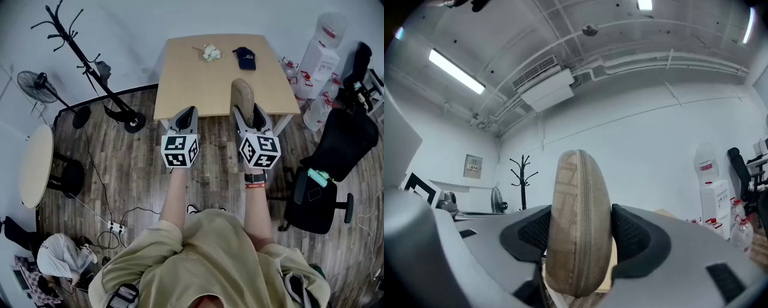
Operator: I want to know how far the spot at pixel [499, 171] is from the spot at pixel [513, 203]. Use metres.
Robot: 1.21
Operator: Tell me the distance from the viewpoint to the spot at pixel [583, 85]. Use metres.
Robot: 2.25
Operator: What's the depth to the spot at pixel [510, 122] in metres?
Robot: 2.77
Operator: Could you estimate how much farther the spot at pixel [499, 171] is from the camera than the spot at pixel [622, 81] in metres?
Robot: 0.82
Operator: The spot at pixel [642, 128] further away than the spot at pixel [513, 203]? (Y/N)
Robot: N
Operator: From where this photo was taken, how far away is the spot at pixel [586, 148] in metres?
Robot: 1.70
